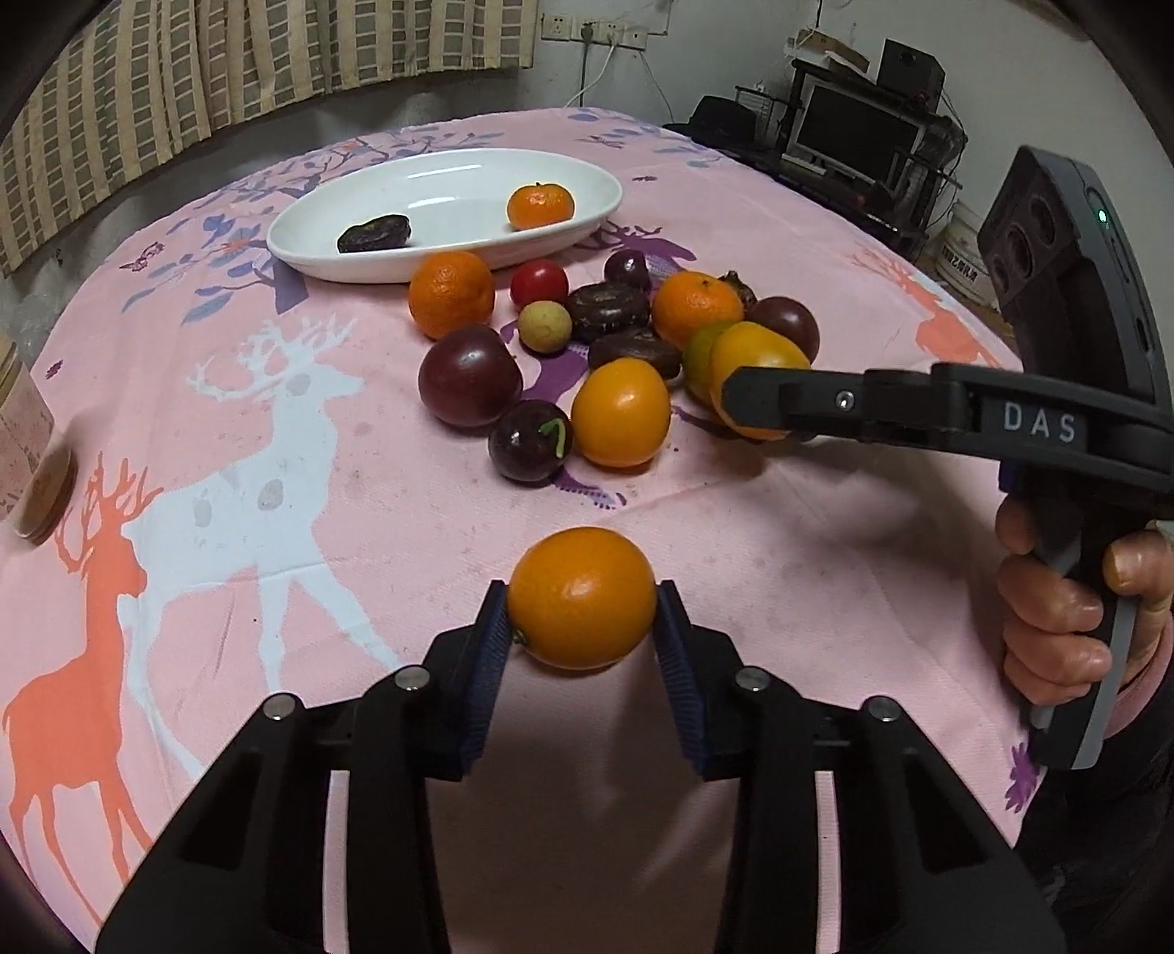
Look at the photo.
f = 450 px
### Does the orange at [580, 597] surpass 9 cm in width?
no

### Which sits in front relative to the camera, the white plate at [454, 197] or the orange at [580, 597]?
orange

